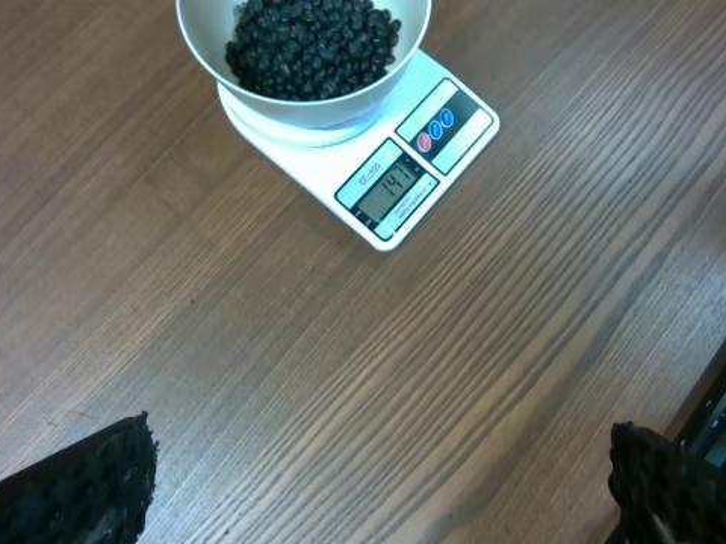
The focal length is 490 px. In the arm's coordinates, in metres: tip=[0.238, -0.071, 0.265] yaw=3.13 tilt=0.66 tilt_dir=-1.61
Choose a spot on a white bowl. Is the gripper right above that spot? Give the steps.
White bowl: pixel (215, 35)
Going straight down, the gripper lands at: (385, 392)
Error right in the image: about -0.126 m
Error up in the image: about 0.255 m
Image right, in the arm's axes = (cos(yaw), sin(yaw)) = (cos(3.13), sin(3.13)) = (-1.000, 0.012)
Image up, in the arm's axes = (-sin(yaw), cos(yaw)) = (-0.012, -1.000)
Move = error right * image right + error up * image up = -0.126 * (-1.000, 0.012) + 0.255 * (-0.012, -1.000) = (0.123, -0.257) m
Target = tip + move = (0.238, -0.071) + (0.123, -0.257) = (0.361, -0.328) m
Length of the move = sqrt(0.123^2 + (-0.257)^2) = 0.285 m
Lined up (within 0.02 m)? 0.285 >= 0.02, so no
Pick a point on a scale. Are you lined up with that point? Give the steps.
Scale: pixel (377, 165)
Going straight down, the gripper lands at: (385, 392)
Error right in the image: about -0.008 m
Error up in the image: about 0.174 m
Image right, in the arm's axes = (cos(yaw), sin(yaw)) = (cos(3.13), sin(3.13)) = (-1.000, 0.012)
Image up, in the arm's axes = (-sin(yaw), cos(yaw)) = (-0.012, -1.000)
Move = error right * image right + error up * image up = -0.008 * (-1.000, 0.012) + 0.174 * (-0.012, -1.000) = (0.006, -0.174) m
Target = tip + move = (0.238, -0.071) + (0.006, -0.174) = (0.244, -0.245) m
Length of the move = sqrt(0.006^2 + (-0.174)^2) = 0.174 m
Lined up (within 0.02 m)? 0.174 >= 0.02, so no
